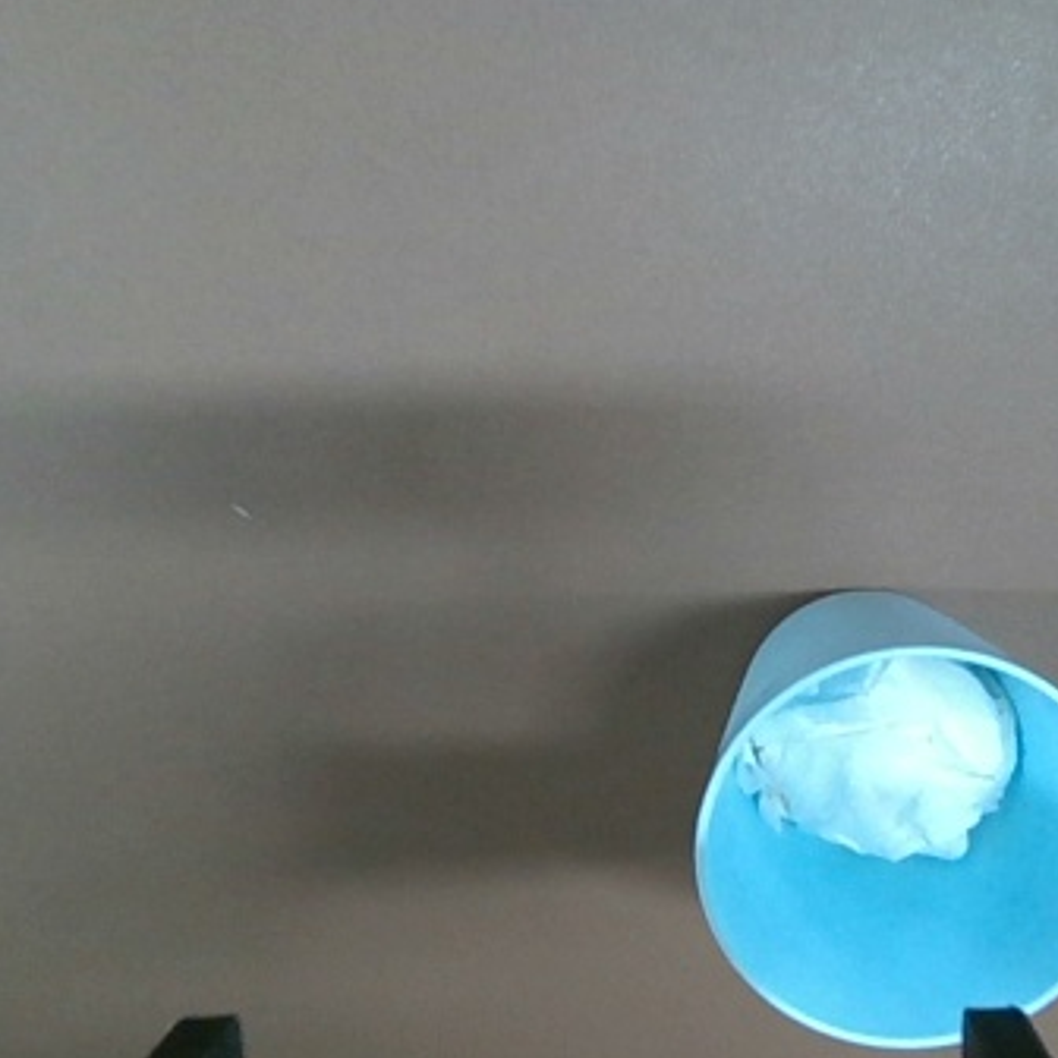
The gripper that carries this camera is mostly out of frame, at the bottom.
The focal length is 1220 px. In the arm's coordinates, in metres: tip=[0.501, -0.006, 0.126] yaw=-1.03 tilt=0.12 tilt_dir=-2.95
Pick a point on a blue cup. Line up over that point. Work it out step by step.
Blue cup: at (873, 949)
Where the gripper would land: (658, 711)
Gap right in the picture ≈ 0.044 m
Gap up in the picture ≈ -0.028 m
Picture right, in the arm's axes = (cos(yaw), sin(yaw)) = (cos(-1.03), sin(-1.03)) = (0.515, -0.857)
Picture up, in the arm's axes = (-sin(yaw), cos(yaw)) = (0.857, 0.515)
Move = gap right · picture right + gap up · picture up = 0.044 · (0.515, -0.857) + (-0.028) · (0.857, 0.515) = (-0.001, -0.052) m
New position = tip + move = (0.501, -0.006) + (-0.001, -0.052) = (0.500, -0.058) m
Length of the move = √((-0.001)² + (-0.052)²) = 0.052 m
Lined up before the move (within 0.02 m)? 0.052 ≥ 0.02, so no
